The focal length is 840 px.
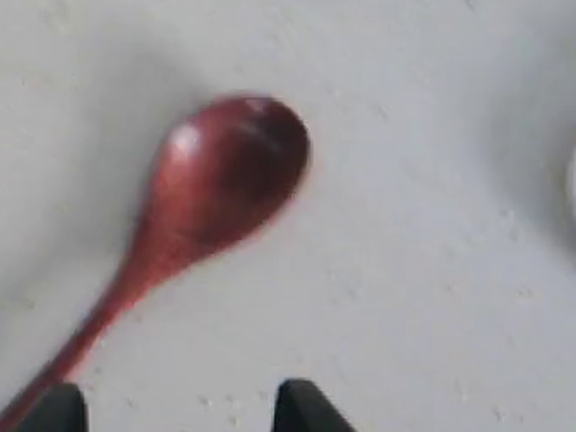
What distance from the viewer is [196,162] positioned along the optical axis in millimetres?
252

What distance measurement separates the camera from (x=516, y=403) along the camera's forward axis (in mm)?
272

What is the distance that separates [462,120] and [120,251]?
118 millimetres

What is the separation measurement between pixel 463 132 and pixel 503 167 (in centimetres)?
1.7

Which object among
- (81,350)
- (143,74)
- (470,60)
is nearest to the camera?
(81,350)

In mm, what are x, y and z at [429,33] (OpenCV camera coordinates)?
(46, -60, 286)

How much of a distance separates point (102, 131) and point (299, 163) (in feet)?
0.205

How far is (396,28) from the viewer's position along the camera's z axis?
284 millimetres

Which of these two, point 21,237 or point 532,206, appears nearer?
point 21,237

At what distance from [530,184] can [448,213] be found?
0.029 meters

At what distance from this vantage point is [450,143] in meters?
0.281

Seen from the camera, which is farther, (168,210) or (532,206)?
(532,206)

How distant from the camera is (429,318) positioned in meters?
0.271

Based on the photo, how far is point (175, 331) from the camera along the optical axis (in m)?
0.255

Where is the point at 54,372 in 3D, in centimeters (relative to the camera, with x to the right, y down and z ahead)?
(-6.9, 4.6, 24.3)

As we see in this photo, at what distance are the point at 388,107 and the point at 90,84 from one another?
9.6 cm

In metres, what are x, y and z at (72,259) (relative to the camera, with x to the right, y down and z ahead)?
(-0.066, 0.013, 0.252)

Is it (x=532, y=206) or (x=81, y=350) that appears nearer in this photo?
(x=81, y=350)

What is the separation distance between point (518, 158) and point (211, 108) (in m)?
0.102

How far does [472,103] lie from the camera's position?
0.285 metres

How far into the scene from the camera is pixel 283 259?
0.265 metres

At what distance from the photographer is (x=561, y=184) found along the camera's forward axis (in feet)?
0.937

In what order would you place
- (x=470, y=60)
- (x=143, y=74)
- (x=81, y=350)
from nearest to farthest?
(x=81, y=350), (x=143, y=74), (x=470, y=60)
